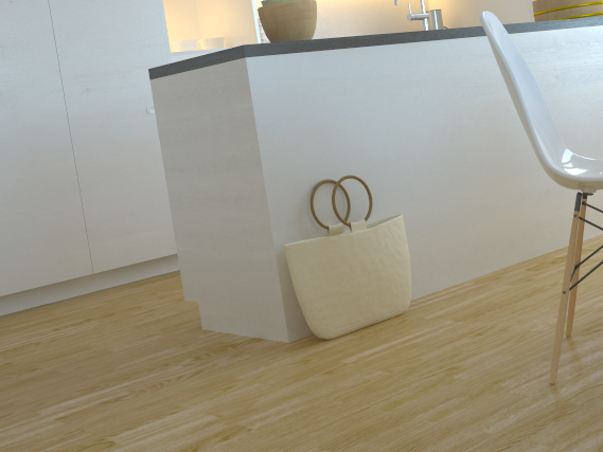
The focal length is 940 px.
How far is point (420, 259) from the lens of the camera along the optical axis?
3.37 m

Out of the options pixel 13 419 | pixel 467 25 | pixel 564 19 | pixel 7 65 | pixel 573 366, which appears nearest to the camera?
pixel 573 366

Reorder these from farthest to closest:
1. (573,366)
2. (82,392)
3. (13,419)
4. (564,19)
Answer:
(564,19) > (82,392) > (13,419) > (573,366)

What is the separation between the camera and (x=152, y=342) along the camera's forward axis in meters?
3.33

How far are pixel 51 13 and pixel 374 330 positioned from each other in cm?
240

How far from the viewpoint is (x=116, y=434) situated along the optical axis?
236 centimetres

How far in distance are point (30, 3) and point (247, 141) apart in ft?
6.23

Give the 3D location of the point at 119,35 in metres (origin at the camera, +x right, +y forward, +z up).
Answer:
(-0.90, 4.62, 0.94)

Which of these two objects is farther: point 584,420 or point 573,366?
point 573,366

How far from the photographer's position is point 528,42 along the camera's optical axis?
3.76 meters

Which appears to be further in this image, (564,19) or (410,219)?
(564,19)

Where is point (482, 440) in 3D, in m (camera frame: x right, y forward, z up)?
(0.37, 1.93, -0.44)

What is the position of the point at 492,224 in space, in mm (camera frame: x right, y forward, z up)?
(741, 3618, 4)

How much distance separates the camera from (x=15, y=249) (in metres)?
4.32

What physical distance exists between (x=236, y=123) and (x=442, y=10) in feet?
13.4

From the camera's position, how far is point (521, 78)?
2.40 meters

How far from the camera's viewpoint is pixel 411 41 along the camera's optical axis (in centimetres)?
335

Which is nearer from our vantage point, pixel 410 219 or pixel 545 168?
pixel 545 168

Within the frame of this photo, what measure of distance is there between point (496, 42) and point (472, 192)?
142cm

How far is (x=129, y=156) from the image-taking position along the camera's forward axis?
466 cm

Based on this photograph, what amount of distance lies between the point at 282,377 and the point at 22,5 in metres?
2.53

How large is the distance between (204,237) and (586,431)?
1713 millimetres

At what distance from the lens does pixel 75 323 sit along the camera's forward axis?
3902 millimetres
